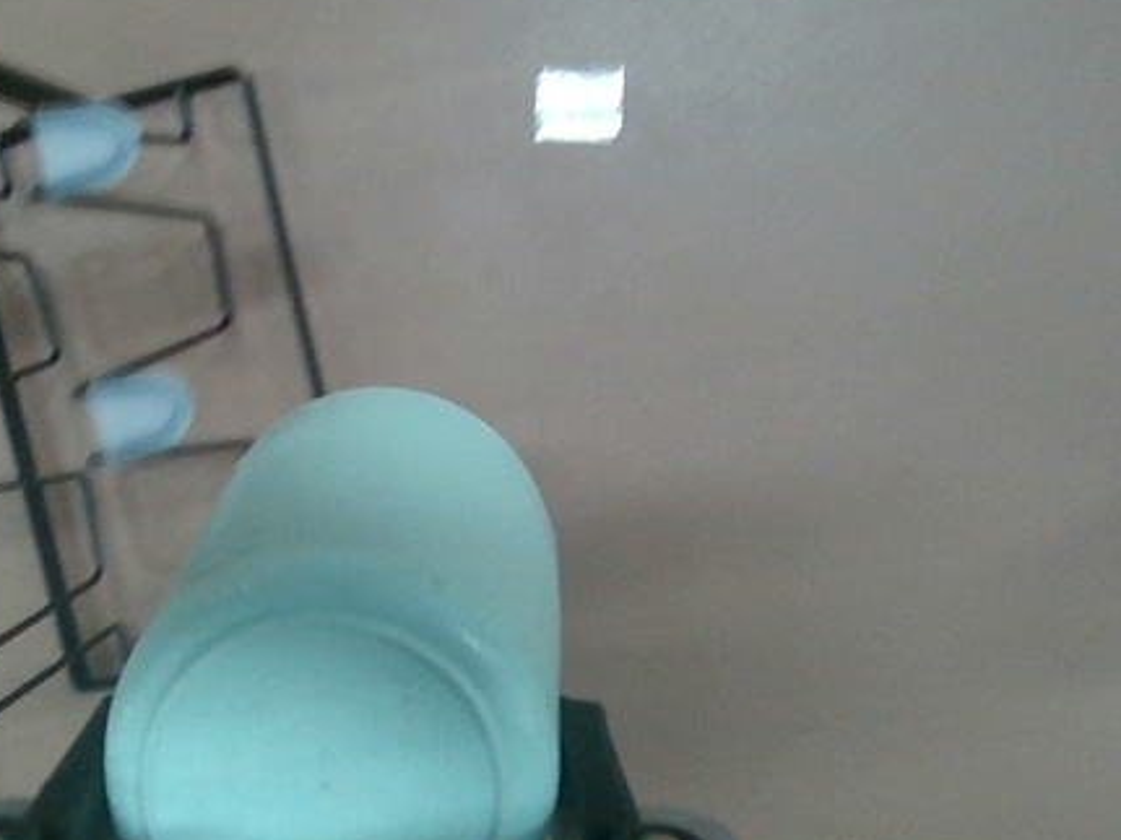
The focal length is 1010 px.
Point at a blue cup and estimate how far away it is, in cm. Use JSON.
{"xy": [334, 726], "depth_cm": 11.6}
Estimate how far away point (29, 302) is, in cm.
40.6
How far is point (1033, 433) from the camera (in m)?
0.357
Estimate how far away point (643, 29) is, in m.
0.363
